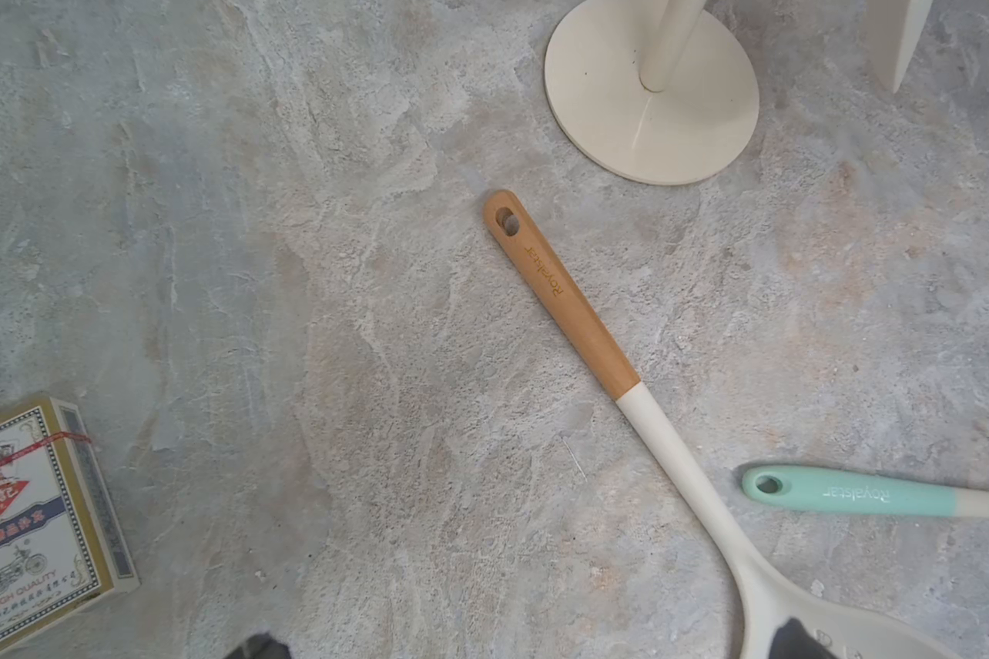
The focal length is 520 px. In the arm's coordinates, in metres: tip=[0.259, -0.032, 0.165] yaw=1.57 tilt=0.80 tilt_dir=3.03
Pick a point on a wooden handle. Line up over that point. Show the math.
Wooden handle: pixel (505, 217)
Spot straight below the gripper: (500, 588)
Offset right in the picture ≈ -0.001 m
Offset up in the picture ≈ 0.175 m
Picture right, in the arm's axes = (cos(yaw), sin(yaw)) = (cos(1.57), sin(1.57)) = (0.001, 1.000)
Picture up, in the arm's axes = (-sin(yaw), cos(yaw)) = (-1.000, 0.001)
Move = offset right × picture right + offset up × picture up = -0.001 × (0.001, 1.000) + 0.175 × (-1.000, 0.001) = (-0.175, -0.001) m
Target = tip + move = (0.259, -0.032) + (-0.175, -0.001) = (0.084, -0.033) m
Length of the move = √((-0.175)² + (-0.001)²) = 0.175 m
Lined up to begin with (within 0.02 m)? 0.175 ≥ 0.02, so no
